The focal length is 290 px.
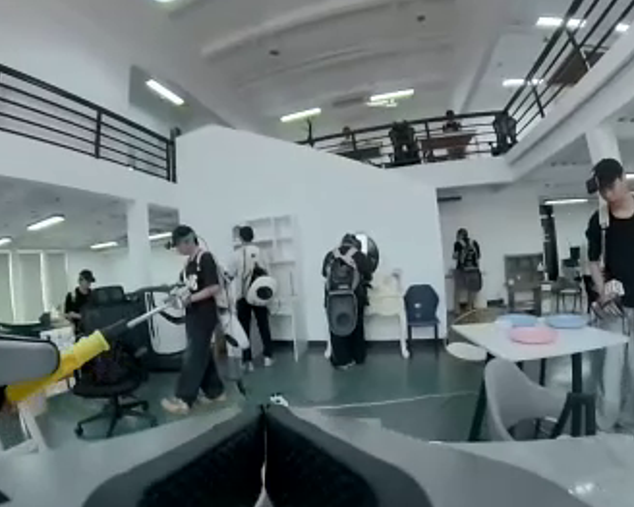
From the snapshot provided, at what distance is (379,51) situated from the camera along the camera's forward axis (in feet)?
21.099

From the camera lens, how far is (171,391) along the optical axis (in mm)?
2604

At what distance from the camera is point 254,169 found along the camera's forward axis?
13.853 feet

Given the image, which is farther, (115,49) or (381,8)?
(381,8)

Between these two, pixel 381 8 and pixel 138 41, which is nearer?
pixel 138 41

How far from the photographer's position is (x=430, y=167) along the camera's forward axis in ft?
17.515

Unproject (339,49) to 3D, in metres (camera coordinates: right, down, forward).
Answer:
(0.679, -4.893, 6.287)

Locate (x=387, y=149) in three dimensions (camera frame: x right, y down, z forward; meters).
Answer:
(1.500, -2.139, 5.937)

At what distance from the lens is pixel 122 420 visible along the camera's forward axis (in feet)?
6.327

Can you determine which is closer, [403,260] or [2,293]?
[403,260]

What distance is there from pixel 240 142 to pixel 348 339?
10.767ft

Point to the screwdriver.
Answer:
(72,357)

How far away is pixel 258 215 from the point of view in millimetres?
4206

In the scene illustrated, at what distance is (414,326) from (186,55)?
6808 mm

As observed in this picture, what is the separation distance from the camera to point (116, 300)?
2122 millimetres

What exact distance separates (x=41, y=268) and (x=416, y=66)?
11.592 meters

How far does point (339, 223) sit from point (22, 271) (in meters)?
8.090

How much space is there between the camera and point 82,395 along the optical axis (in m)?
1.517
